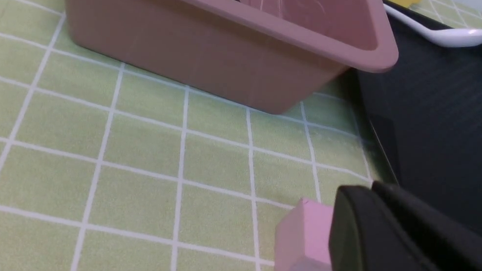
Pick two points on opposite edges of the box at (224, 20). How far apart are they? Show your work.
True span ≈ 20.9 cm
Endpoints: (67, 20), (388, 20)
Span in pixels = 388 − 67 = 321 px
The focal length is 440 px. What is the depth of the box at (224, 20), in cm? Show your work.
Depth = focal length × true span / span in pixels = 440 × 20.9 / 321 = 28.6 cm
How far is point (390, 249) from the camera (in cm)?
8.9
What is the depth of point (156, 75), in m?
0.309
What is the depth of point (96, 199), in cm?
23.1
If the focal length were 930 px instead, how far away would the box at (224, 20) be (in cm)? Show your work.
Depth = focal length × true span / span in pixels = 930 × 20.9 / 321 = 60.6 cm
